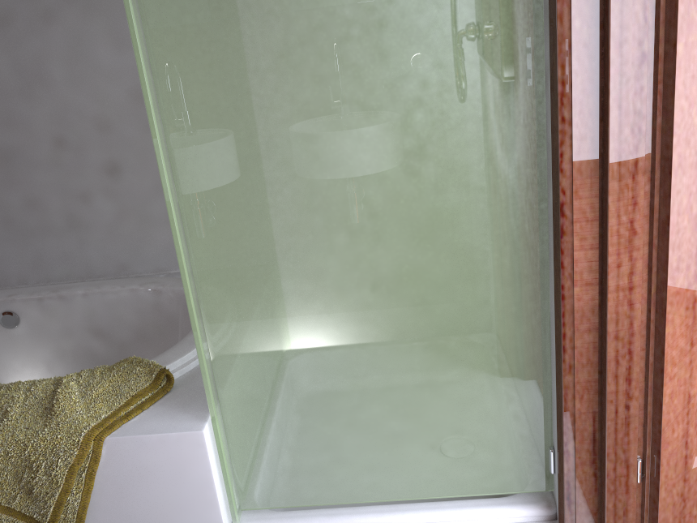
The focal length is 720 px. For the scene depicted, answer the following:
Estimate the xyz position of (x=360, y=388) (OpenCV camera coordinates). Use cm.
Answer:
(3, 28, 157)

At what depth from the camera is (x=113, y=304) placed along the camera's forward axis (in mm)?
2400

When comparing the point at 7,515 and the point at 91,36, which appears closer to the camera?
the point at 7,515

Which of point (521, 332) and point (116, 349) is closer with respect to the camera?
point (521, 332)

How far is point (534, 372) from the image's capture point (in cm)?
154

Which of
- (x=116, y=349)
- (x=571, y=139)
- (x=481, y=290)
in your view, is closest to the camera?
(x=571, y=139)

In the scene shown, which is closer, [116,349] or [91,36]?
[91,36]

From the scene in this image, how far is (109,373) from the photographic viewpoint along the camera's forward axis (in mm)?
1729

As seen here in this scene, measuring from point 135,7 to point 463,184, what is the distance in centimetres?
70

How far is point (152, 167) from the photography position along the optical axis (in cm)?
244

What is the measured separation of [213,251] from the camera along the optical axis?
1.48 metres

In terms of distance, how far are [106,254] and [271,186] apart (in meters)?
1.34

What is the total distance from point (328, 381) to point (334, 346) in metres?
0.09

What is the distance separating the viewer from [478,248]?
4.76 ft

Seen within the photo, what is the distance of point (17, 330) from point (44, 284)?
0.72 feet

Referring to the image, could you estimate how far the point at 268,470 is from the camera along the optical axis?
5.44ft

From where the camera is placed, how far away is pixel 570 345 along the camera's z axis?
1.41 metres

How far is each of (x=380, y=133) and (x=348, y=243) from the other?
0.23 meters

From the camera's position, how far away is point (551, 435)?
1.59 meters

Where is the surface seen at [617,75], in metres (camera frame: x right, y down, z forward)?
(0.45, -0.31, 1.20)

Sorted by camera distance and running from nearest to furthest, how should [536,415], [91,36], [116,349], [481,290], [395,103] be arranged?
[395,103], [481,290], [536,415], [91,36], [116,349]

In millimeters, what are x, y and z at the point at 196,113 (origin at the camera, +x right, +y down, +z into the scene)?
(-292, -284, 1379)

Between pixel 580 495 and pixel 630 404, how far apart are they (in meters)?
0.25
